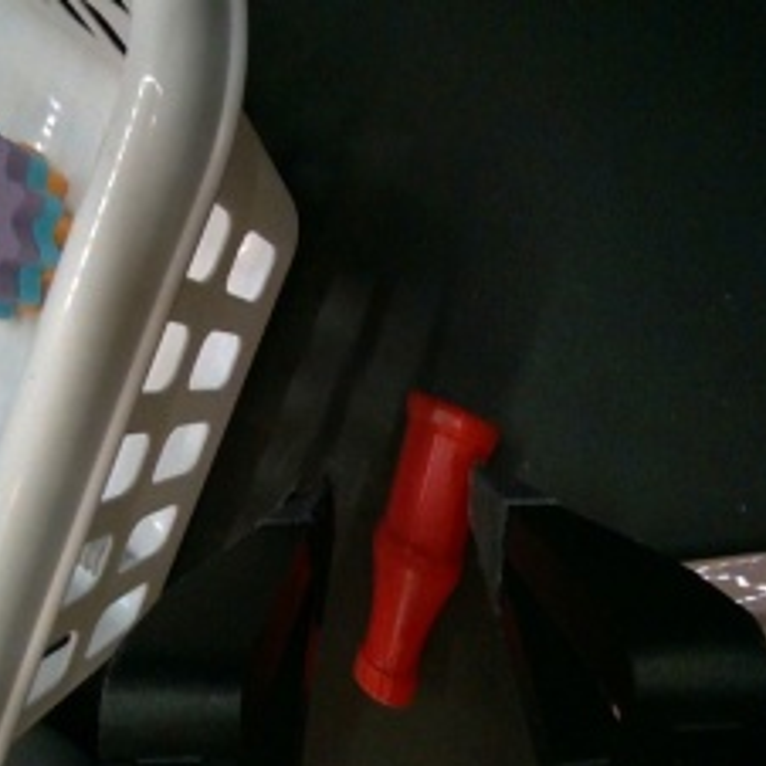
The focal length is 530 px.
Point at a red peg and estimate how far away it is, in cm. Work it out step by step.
Pixel: (418, 543)
Edges: (374, 541), (462, 565)
Size in pixels = sqrt((462 - 374)**2 + (565 - 541)**2) = 91 px
Actual size ~ 2.7 cm
Distance = focal length * actual size / size in pixels = 530 * 2.7 / 91 = 15.7 cm
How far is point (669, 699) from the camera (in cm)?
7.0
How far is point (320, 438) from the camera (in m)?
0.195
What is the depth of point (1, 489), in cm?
10.8
